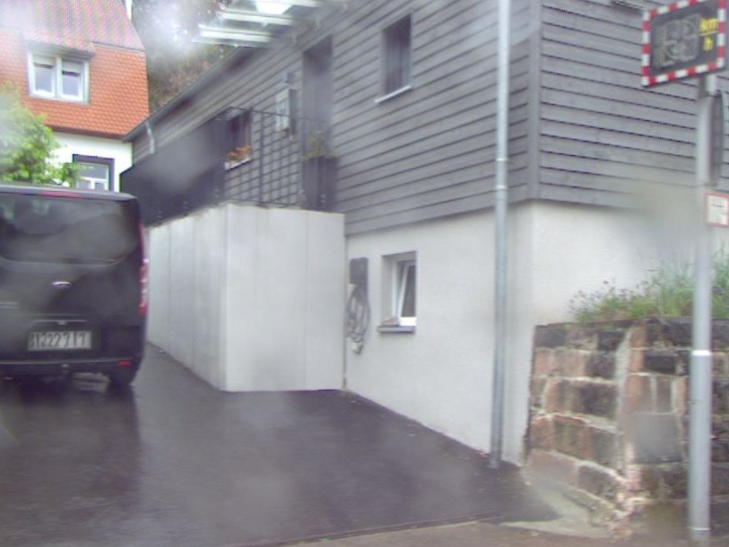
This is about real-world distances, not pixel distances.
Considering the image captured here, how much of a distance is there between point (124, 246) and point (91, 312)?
690 mm

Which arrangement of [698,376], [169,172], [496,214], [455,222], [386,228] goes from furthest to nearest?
1. [169,172]
2. [386,228]
3. [455,222]
4. [496,214]
5. [698,376]

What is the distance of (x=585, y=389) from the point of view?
6.38m

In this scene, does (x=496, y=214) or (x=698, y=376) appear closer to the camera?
(x=698, y=376)

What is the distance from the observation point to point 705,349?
244 inches

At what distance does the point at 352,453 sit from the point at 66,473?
3.06 meters

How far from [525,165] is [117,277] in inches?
154

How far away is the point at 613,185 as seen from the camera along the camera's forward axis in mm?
7677

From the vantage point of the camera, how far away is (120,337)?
8462mm

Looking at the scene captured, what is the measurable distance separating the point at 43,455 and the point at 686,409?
5.52 m

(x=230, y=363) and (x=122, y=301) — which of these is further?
(x=230, y=363)

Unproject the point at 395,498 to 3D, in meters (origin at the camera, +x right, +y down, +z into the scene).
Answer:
(0.31, 2.11, 8.51)

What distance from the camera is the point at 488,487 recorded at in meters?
7.19

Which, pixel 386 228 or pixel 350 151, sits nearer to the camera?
pixel 386 228

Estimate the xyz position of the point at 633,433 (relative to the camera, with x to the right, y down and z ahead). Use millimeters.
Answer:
(1792, 1029, 5843)

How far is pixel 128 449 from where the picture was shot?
8.32 metres

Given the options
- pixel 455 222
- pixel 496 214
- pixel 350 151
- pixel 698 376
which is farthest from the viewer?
pixel 350 151

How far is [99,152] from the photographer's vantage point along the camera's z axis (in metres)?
30.8

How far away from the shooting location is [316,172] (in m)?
10.0

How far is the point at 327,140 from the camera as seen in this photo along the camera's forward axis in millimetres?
10305

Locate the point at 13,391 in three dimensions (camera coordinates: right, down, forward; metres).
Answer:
(-3.18, 1.03, 7.90)

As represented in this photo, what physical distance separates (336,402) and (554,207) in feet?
11.8

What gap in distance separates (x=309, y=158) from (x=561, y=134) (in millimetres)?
3396
